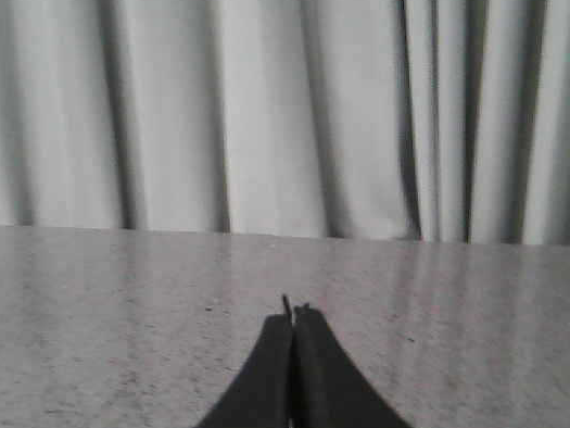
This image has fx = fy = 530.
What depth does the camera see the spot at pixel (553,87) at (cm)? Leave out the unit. 57.8
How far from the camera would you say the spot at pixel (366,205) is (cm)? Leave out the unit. 69.9
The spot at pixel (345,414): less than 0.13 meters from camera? yes
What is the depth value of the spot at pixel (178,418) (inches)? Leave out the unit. 12.6
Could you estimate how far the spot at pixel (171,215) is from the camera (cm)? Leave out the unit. 72.9
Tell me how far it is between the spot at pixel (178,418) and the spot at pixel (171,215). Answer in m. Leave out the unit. 0.435
